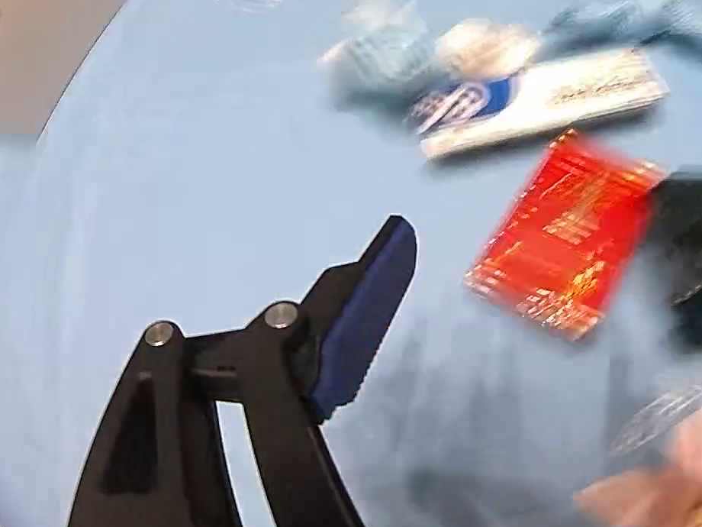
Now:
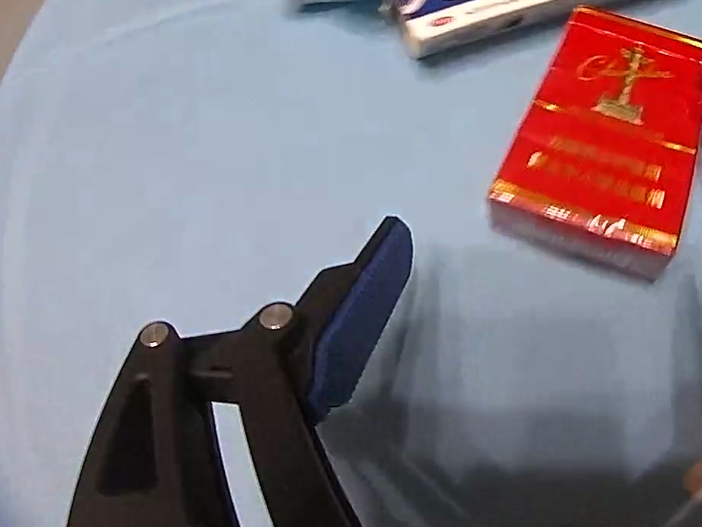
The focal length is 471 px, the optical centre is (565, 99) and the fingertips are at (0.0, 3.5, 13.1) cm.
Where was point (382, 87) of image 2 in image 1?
[401, 180]
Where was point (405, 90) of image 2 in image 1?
[421, 183]
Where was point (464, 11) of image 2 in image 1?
[471, 130]
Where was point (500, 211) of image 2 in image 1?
[474, 290]
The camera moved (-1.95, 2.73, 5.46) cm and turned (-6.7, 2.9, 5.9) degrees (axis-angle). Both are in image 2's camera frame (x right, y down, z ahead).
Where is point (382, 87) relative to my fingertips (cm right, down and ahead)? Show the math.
Match in image 1: (401, 180)
Lens distortion: too large to triangulate
Depth ≈ 17.5 cm
Right of the camera ≈ -7.2 cm
Down from the camera ≈ -0.5 cm
Offset = (right, down, depth) - fingertips = (-7.2, -0.5, 17.5) - (0.0, 3.5, 13.1) = (-7.2, -4.0, 4.4) cm
Between the fingers? no
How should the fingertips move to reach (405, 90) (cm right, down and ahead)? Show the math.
Match in image 1: (421, 183)
Lens distortion: too large to triangulate
Depth ≈ 17.5 cm
Right of the camera ≈ -6.2 cm
Down from the camera ≈ -0.3 cm
Offset = (right, down, depth) - fingertips = (-6.2, -0.3, 17.5) - (0.0, 3.5, 13.1) = (-6.2, -3.8, 4.4) cm
Between the fingers? no
